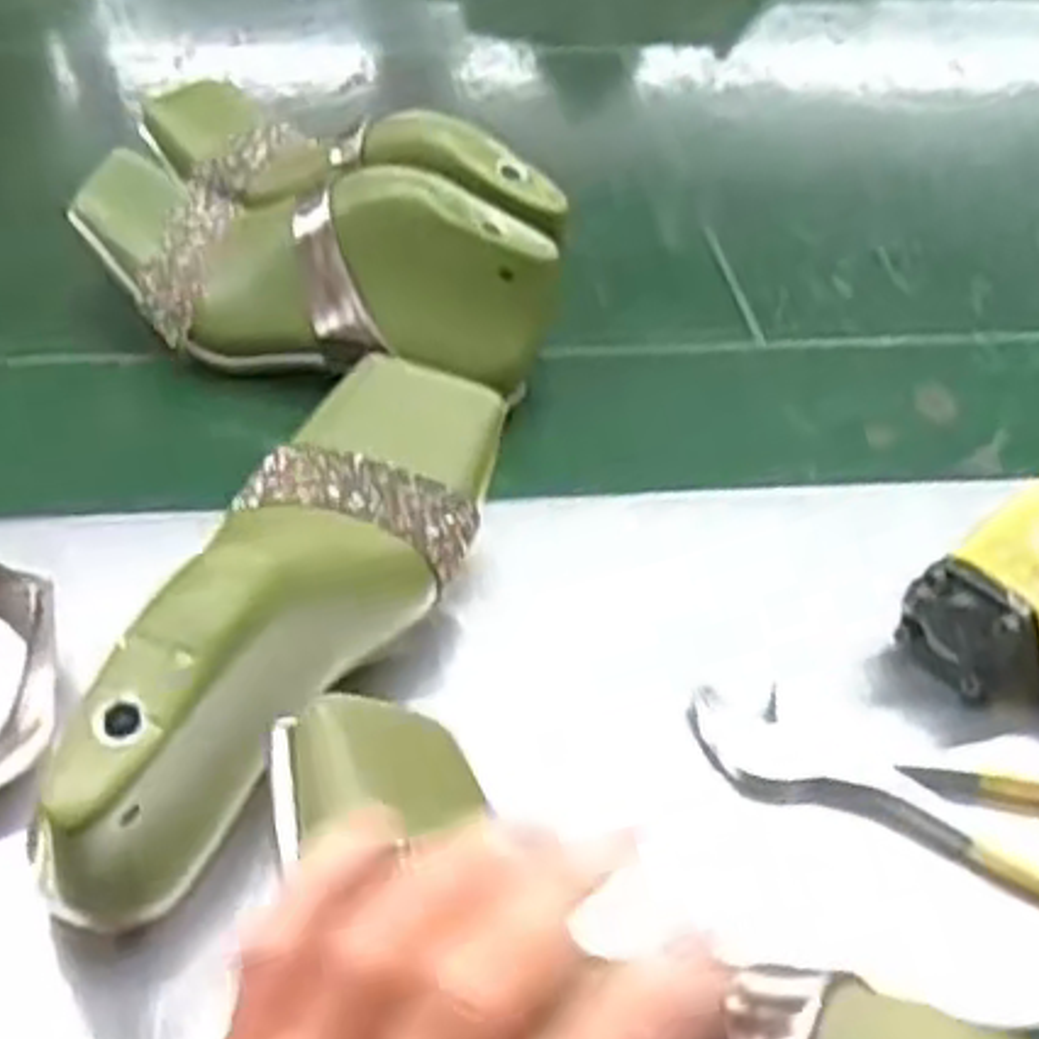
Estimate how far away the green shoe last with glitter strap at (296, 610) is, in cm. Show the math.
Opposite edges: (482, 384), (42, 897)
Real size ~ 22.8 cm
Size in pixels = sqrt((482 - 42)**2 + (897 - 384)**2) = 676 px
Focal length ~ 1400 px
Depth = focal length * real size / size in pixels = 1400 * 22.8 / 676 = 47.2 cm
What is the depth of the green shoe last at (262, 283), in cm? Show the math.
Opposite edges: (66, 218), (560, 255)
Real size ~ 24.1 cm
Size in pixels = sqrt((560 - 66)**2 + (255 - 218)**2) = 495 px
Depth = focal length * real size / size in pixels = 1400 * 24.1 / 495 = 68.2 cm
